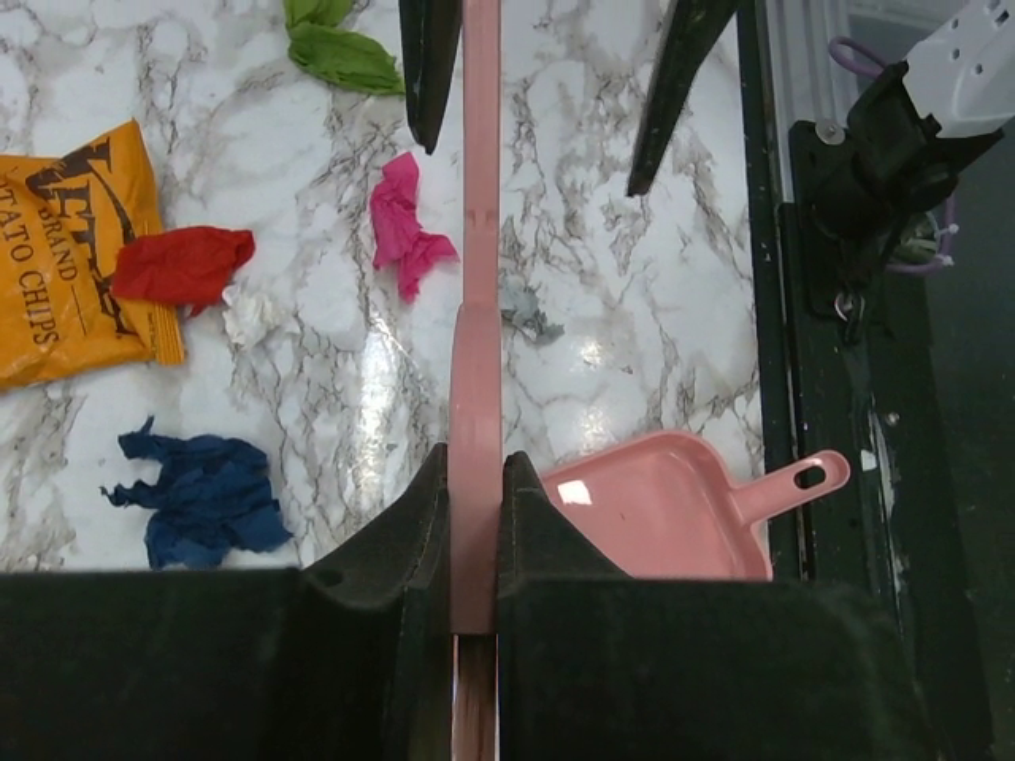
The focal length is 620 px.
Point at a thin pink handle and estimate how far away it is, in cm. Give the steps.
Pixel: (766, 498)
Opposite edges: (738, 509), (848, 462)
Span in pixels = √((848 − 738)² + (509 − 462)²) = 120 px
Physical span ≈ 8.2 cm
Depth = focal length × physical span / span in pixels = 620 × 8.2 / 120 = 42.4 cm
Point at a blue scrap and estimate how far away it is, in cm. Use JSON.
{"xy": [213, 503], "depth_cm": 37.2}
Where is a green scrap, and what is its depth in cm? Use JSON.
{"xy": [346, 59], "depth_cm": 49.4}
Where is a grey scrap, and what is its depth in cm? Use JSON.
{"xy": [519, 302], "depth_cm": 45.6}
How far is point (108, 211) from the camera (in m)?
0.392
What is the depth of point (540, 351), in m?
0.461
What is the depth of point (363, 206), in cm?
47.4
